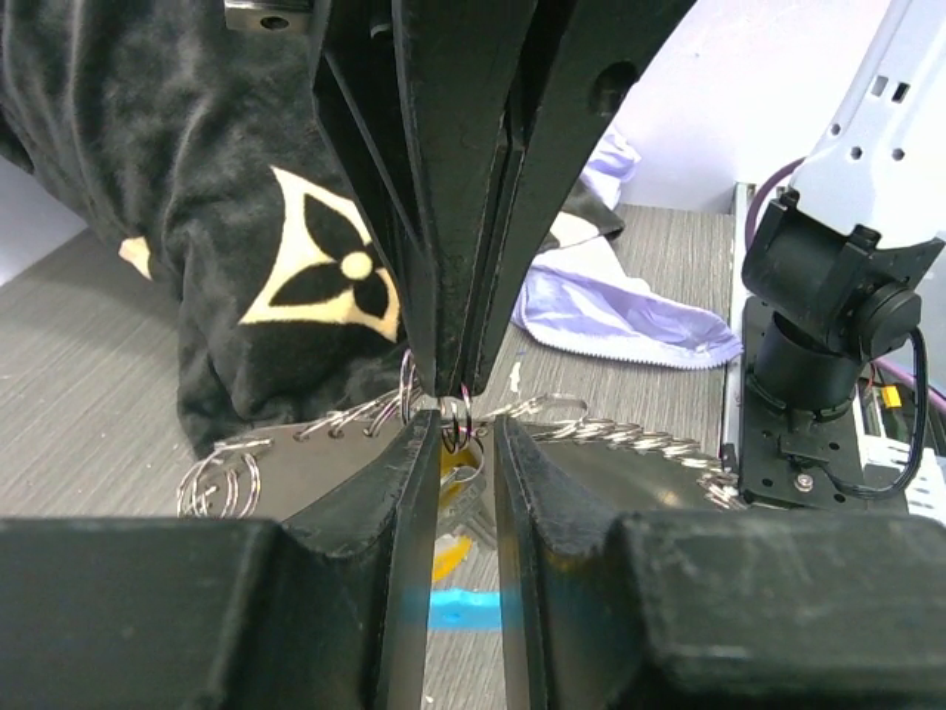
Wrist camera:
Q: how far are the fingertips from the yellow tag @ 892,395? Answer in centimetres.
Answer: 40.0 cm
